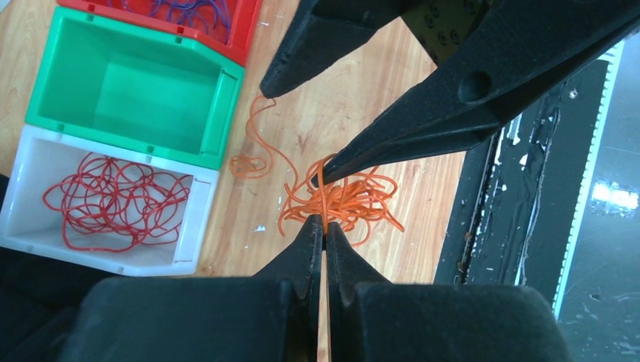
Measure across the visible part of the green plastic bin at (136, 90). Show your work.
Actual size: about 12.0 cm
Opposite edges: (122, 147), (151, 30)
Size in the image = sqrt((151 - 122)^2 + (147 - 30)^2) = 121 px
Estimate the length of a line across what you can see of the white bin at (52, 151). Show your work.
Actual size: about 11.9 cm
Opposite edges: (91, 267), (120, 148)
Size in the image = sqrt((120 - 91)^2 + (267 - 148)^2) = 122 px
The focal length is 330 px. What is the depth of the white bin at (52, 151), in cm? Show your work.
Depth = focal length * actual size / size in the image = 330 * 11.9 / 122 = 32.2 cm
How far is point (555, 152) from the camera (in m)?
0.413
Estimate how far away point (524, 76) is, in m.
0.079
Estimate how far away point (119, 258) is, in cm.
32.6
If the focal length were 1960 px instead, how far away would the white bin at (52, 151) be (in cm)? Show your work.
Depth = focal length * actual size / size in the image = 1960 * 11.9 / 122 = 191.2 cm
